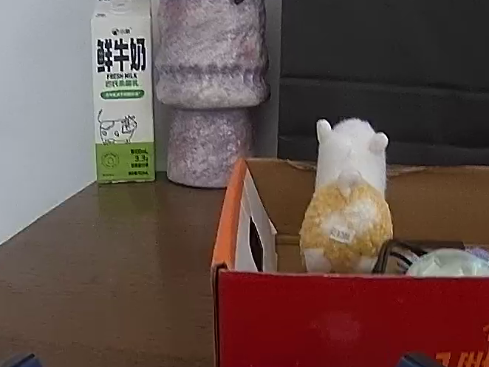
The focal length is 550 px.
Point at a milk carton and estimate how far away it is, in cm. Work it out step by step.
Location: (121, 88)
Endpoints: (92, 88), (150, 86)
Size in the image = √((150 − 92)² + (88 − 86)²) = 58 px
Physical size ≈ 6.9 cm
Depth = focal length × physical size ÷ size in the image = 550 × 6.9 ÷ 58 = 65.4 cm
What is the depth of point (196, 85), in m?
0.589
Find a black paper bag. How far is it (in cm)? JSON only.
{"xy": [391, 36], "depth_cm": 54.9}
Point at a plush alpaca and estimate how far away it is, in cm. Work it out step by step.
Location: (346, 210)
Endpoints: (311, 196), (385, 196)
Size in the image = 385 − 311 = 74 px
Physical size ≈ 4.4 cm
Depth = focal length × physical size ÷ size in the image = 550 × 4.4 ÷ 74 = 32.7 cm
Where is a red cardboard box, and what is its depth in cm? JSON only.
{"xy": [483, 317], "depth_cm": 21.5}
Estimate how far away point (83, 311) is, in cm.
34.2
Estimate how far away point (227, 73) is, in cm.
58.5
